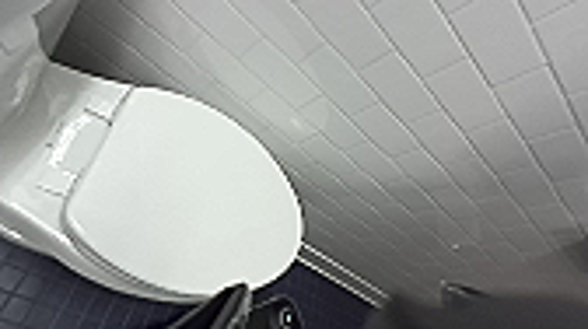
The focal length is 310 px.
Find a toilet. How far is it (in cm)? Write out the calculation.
Location: (148, 194)
Edges: (62, 261), (172, 94)
Apparent size = √((172 − 62)² + (261 − 94)²) = 200 px
True size ≈ 32.1 cm
Distance = focal length × true size ÷ apparent size = 310 × 32.1 ÷ 200 = 49.8 cm
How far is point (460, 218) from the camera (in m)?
0.817
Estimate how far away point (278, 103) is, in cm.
64.9
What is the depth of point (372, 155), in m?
0.706
